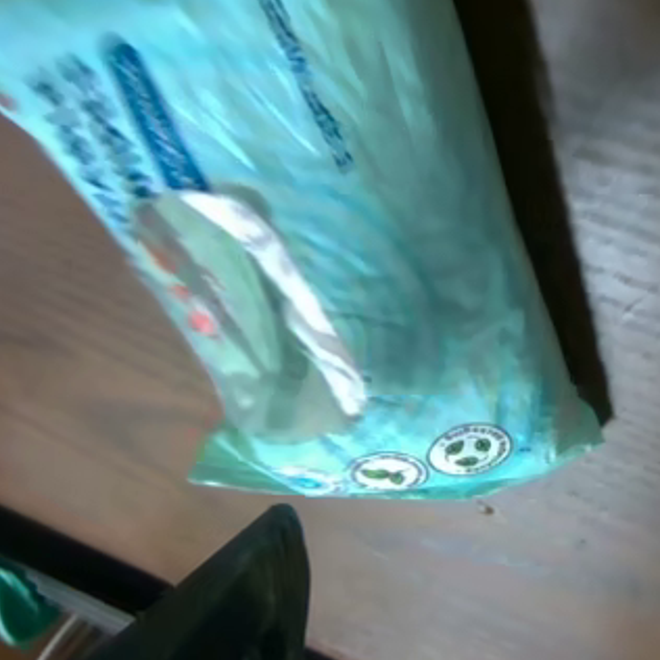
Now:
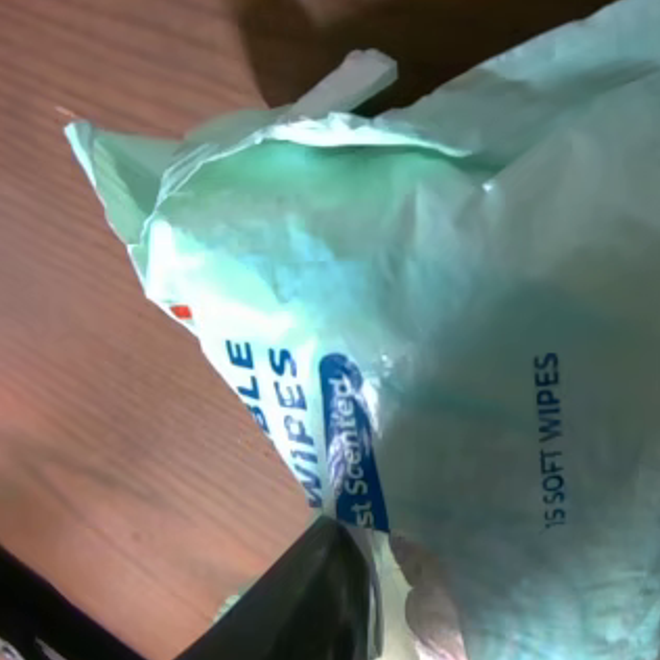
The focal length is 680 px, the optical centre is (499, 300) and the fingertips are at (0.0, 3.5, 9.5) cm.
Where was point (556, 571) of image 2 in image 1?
[373, 223]
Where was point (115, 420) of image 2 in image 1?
out of view
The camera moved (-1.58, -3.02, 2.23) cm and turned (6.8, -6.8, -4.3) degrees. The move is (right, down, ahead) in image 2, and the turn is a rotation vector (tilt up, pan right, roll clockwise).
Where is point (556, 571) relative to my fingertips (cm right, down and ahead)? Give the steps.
Match in image 1: (373, 223)
Lens distortion: small
Without the rotation = (373, 223) rotated by (-6.8, 6.8, 4.3) degrees = (459, 299)
Parallax in y = 299 - 571 = -272 px
Pixels from centre = 299 - 300 = -1 px
Depth = (focal length * move down - pixels from centre * move ahead) / parallax = (680 * (-3.02) - (-1) * 2.23) / (-272) = (-2053.6 - (-2.23)) / (-272) = -2051.37 / (-272) = 7.5 cm
Right of the camera = (x - centre x) * depth / focal length = (556 - 499) * 7.5 / 680 = 0.6 cm
Down from the camera = (y - centre y) * depth / focal length = (571 - 300) * 7.5 / 680 = 3.0 cm
From the fingertips = (right, down, depth) - fingertips = (0.6, 3.0, 7.5) - (0.0, 3.5, 9.5) = (0.6, -0.5, -2.0) cm
Between the fingers? maybe
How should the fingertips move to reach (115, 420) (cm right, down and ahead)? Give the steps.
Match in image 1: out of view, so can't triangulate
Estimated depth ~ 18.6 cm
Right of the camera = (x - centre x) * depth / focal length = (115 - 499) * 18.6 / 680 = -10.5 cm
Down from the camera = (y - centre y) * depth / focal length = (420 - 300) * 18.6 / 680 = 3.3 cm
From the fingertips = (right, down, depth) - fingertips = (-10.5, 3.3, 18.6) - (0.0, 3.5, 9.5) = (-10.5, -0.2, 9.1) cm
Between the fingers? no
